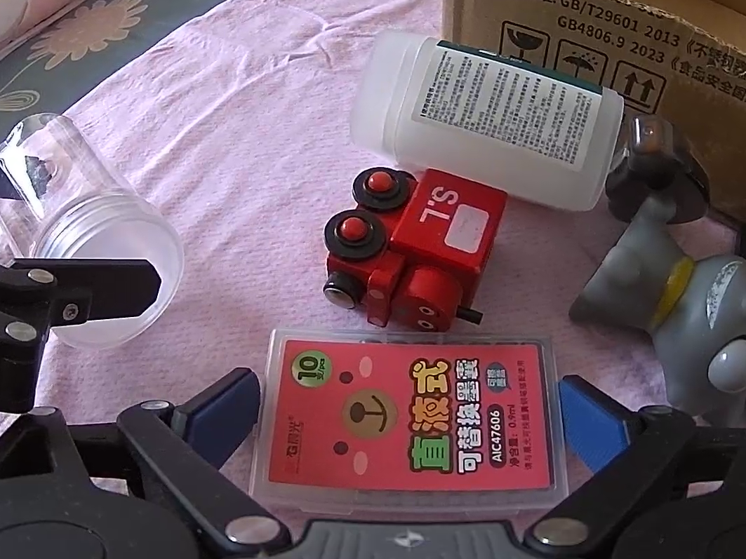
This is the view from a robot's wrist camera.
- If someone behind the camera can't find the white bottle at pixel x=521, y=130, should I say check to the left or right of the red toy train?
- Right
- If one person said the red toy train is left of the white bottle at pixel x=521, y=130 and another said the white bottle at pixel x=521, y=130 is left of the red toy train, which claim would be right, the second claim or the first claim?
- The first claim
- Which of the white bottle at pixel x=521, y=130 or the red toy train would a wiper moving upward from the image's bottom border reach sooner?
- The red toy train
